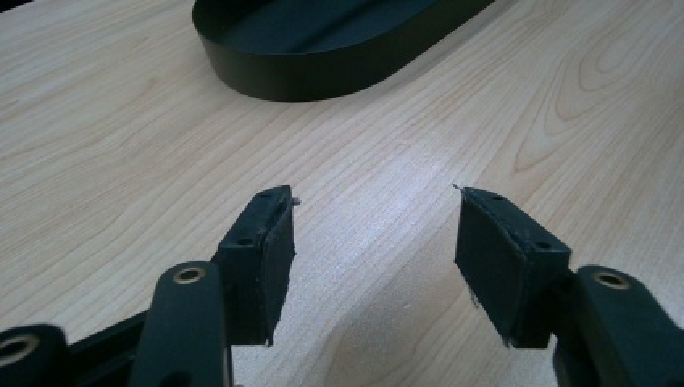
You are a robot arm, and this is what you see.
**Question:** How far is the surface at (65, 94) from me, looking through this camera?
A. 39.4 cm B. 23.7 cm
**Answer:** B

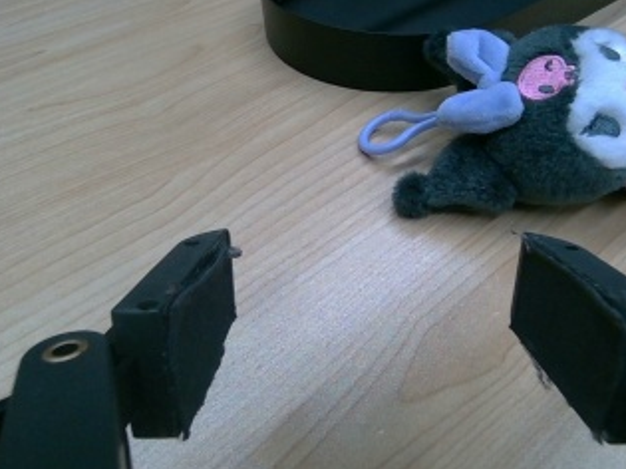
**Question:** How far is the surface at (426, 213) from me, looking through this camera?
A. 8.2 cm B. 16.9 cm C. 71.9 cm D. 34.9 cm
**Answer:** B

